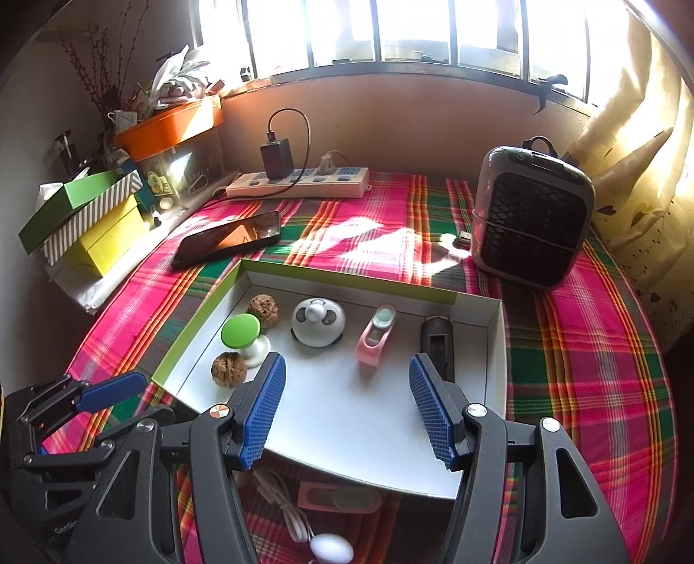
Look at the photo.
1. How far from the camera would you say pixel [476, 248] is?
That's 243 millimeters.
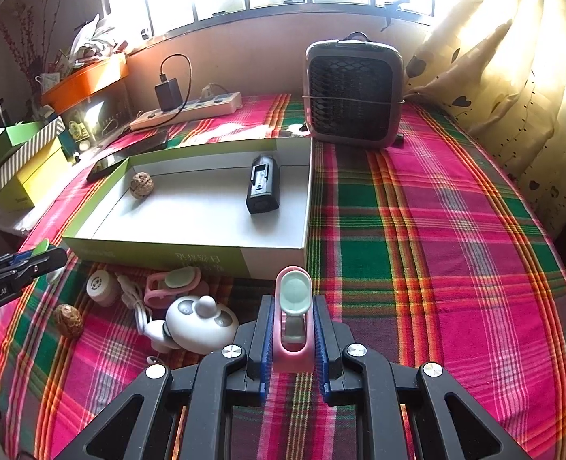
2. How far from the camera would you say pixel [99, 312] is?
That's 161 millimeters.
